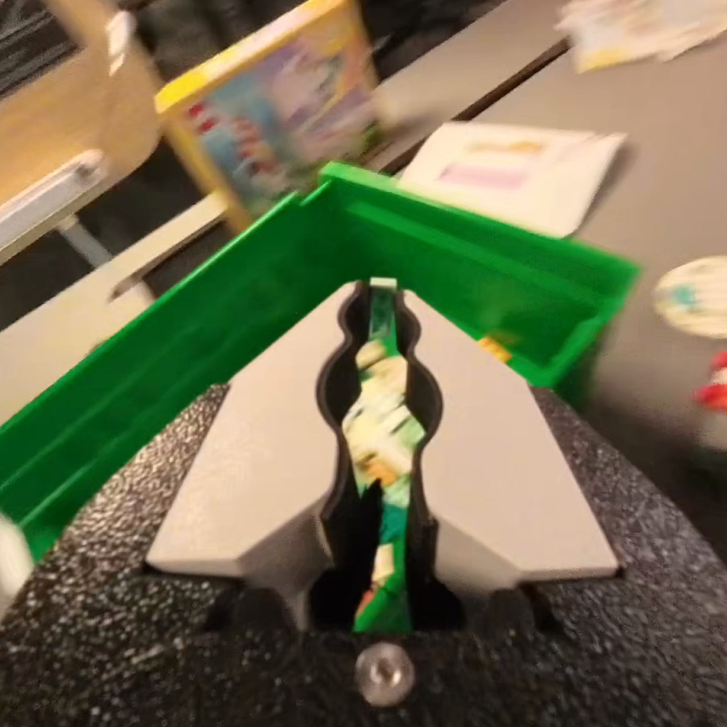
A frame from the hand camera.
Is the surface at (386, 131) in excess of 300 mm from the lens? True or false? True
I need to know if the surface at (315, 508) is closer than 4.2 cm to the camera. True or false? False
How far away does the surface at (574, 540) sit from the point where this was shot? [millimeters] 67 mm
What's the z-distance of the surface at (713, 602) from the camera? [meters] 0.060 m
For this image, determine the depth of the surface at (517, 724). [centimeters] 4.7 cm
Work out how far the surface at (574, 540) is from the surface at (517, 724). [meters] 0.027 m
